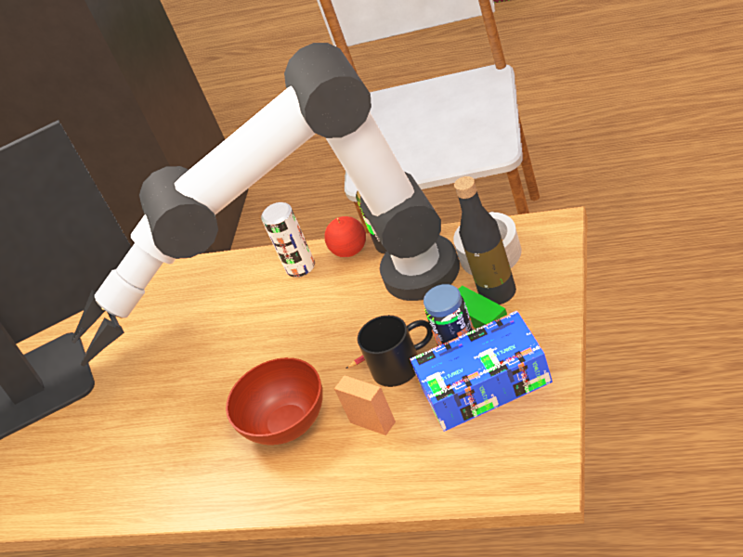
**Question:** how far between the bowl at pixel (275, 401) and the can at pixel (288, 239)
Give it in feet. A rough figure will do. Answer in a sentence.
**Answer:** The bowl at pixel (275, 401) and the can at pixel (288, 239) sit about 1 foot from each other.

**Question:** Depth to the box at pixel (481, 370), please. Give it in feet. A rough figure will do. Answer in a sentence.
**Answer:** The estimated depth of the box at pixel (481, 370) from the camera is 6 feet.

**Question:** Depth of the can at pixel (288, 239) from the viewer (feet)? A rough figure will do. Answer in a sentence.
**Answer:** Seen from the camera, the can at pixel (288, 239) lies at a depth of 7 feet.

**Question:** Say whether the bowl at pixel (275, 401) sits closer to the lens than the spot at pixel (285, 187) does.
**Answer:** Yes

